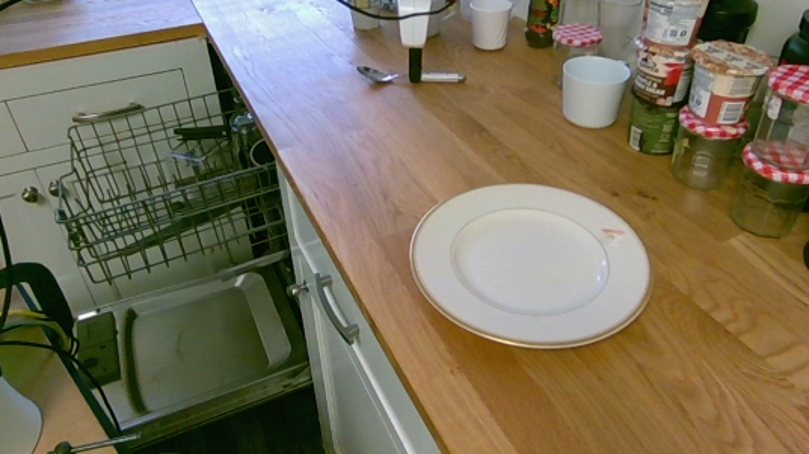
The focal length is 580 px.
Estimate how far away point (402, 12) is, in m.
0.88
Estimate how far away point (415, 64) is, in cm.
100.6
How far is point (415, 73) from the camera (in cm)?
101.9
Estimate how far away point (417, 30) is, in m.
0.89
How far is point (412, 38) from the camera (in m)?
0.89
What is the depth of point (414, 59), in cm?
100.0
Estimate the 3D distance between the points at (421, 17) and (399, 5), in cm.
3.8
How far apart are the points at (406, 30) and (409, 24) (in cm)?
1.1
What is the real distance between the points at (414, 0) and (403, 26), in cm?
4.1
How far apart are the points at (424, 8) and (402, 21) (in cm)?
4.0
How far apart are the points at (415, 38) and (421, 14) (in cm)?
3.8
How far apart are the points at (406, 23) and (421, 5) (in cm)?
3.5
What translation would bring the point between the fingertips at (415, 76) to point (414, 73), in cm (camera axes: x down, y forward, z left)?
-0.3, -1.6, 0.2
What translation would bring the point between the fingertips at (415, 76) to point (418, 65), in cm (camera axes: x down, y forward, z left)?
-1.4, -2.7, -0.6
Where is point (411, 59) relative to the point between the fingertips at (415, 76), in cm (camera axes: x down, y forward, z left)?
-2.4, -3.5, 0.7
